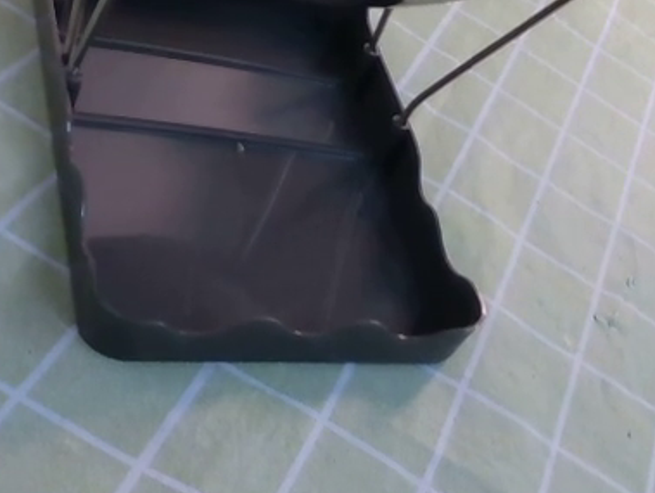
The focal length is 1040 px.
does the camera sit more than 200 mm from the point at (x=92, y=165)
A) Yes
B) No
A
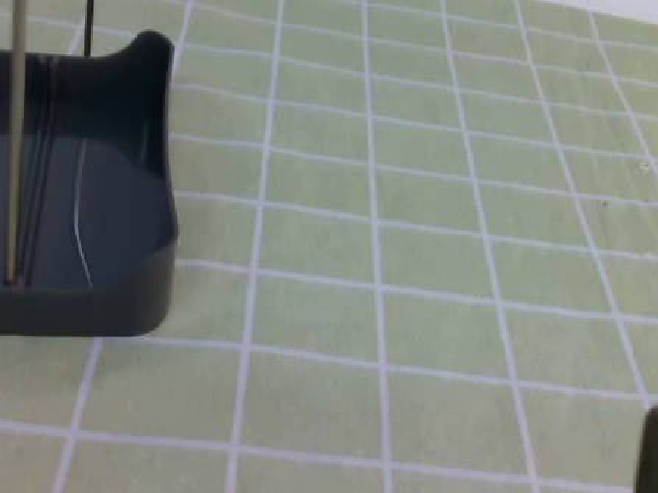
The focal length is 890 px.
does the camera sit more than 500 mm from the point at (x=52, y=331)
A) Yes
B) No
B
